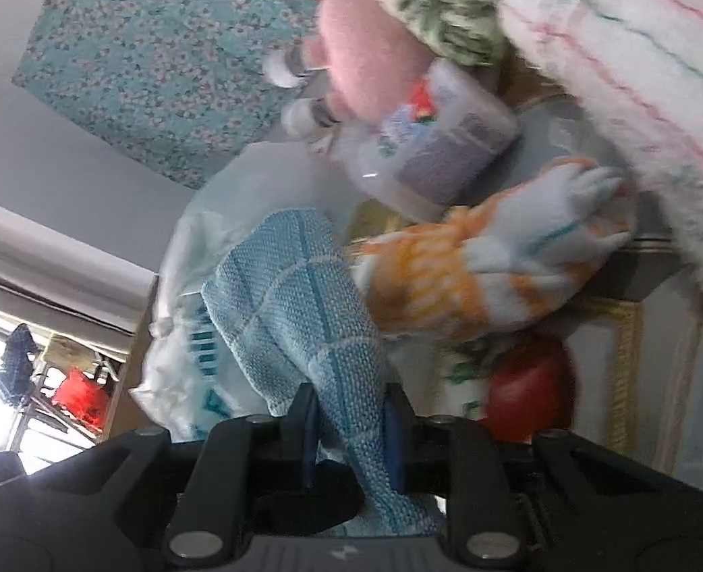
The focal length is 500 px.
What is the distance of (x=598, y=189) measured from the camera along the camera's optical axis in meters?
0.129

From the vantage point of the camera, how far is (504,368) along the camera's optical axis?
0.514 feet

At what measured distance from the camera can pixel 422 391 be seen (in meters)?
0.201

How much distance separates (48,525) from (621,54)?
0.143 meters

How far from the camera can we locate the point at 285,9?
5.177ft

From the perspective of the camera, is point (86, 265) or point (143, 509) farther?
point (86, 265)

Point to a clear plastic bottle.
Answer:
(426, 144)

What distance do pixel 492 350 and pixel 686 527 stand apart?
11.7 cm

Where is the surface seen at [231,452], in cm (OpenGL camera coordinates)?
(-2.1, -2.9, -8.2)

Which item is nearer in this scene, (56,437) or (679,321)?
(679,321)

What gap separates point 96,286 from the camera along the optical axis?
1873mm

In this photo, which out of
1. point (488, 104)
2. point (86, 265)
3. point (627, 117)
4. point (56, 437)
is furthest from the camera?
point (56, 437)

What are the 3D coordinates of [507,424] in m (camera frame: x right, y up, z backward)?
(0.048, -0.042, -0.146)

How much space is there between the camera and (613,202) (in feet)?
0.435

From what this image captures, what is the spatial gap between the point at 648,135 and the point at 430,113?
0.432ft

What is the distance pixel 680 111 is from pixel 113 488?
0.410 ft

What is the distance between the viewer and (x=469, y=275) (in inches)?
6.21

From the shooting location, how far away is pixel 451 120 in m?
0.211
